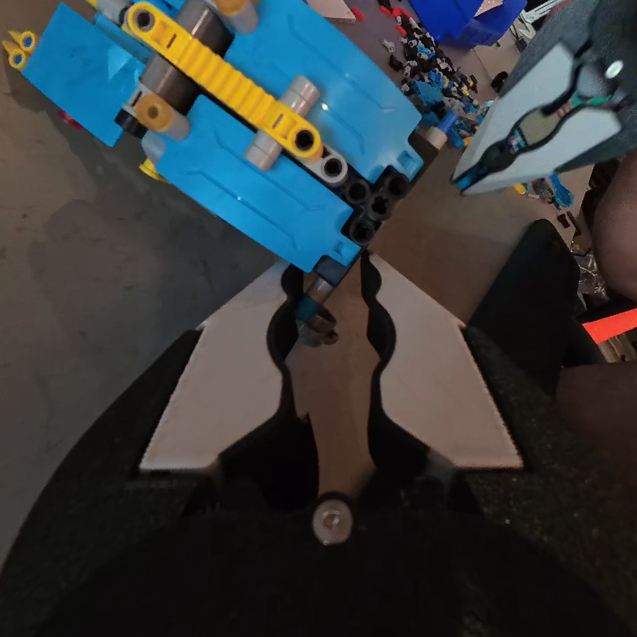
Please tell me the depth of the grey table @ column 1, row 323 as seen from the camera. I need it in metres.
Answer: 0.125m
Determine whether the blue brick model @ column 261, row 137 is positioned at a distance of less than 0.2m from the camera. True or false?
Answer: True
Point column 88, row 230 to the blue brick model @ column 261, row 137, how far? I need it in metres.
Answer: 0.100m
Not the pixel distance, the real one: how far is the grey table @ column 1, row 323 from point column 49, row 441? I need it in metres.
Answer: 0.042m
